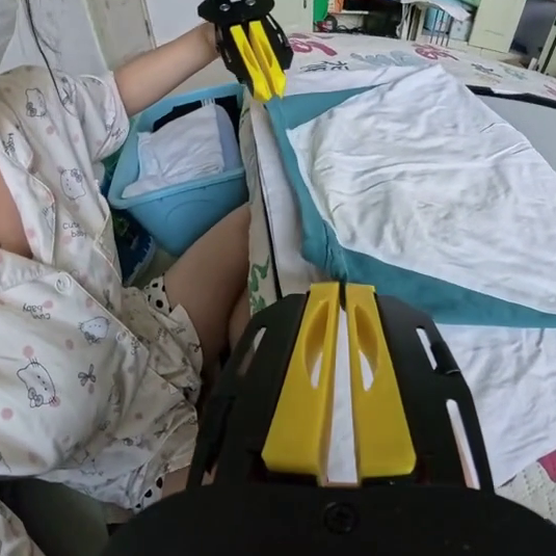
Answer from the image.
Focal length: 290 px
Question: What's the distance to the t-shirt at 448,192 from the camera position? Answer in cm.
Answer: 29.9 cm

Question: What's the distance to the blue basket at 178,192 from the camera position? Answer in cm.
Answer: 77.9 cm

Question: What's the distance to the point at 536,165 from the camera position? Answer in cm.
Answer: 31.1 cm

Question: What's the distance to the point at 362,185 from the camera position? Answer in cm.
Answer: 31.6 cm

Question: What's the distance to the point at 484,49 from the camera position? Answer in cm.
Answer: 202.2 cm

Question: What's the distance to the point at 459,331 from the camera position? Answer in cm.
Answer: 22.3 cm

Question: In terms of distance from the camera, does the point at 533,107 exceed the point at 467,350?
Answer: yes

